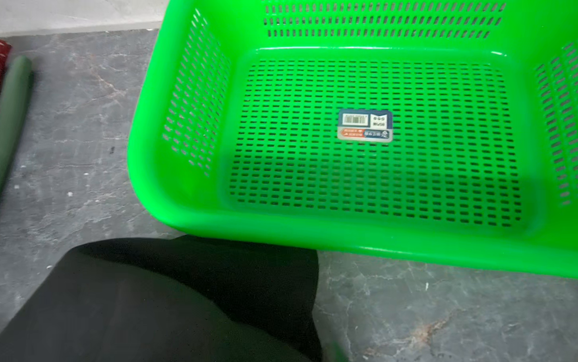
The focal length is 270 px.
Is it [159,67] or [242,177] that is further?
[242,177]

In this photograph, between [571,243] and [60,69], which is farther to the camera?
[60,69]

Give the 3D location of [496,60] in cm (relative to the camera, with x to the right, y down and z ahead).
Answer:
(21.3, -11.4, 29.1)

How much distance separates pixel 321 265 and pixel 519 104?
24.2cm

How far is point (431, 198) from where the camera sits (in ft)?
0.828

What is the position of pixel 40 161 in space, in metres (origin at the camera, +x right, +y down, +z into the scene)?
(-0.291, -0.021, 0.304)

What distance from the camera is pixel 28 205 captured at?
28.5 cm

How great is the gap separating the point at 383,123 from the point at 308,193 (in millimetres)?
103

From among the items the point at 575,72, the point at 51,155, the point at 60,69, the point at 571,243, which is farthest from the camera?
the point at 60,69

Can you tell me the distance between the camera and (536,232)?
235 millimetres

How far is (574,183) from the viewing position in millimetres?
222

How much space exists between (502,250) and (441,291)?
98 mm

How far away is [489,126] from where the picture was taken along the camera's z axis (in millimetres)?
271

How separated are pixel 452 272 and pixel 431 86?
0.572 ft

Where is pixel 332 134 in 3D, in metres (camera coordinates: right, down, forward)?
(0.044, -0.044, 0.279)

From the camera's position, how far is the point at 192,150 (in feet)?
0.779

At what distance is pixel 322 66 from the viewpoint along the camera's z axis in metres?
0.309

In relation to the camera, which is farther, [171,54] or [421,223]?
[421,223]

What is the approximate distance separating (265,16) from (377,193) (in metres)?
0.206

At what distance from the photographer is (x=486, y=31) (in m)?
0.282

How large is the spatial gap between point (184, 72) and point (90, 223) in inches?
7.10

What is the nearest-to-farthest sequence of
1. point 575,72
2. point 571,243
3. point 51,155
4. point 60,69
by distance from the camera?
point 571,243
point 575,72
point 51,155
point 60,69

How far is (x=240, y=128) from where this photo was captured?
29.1cm
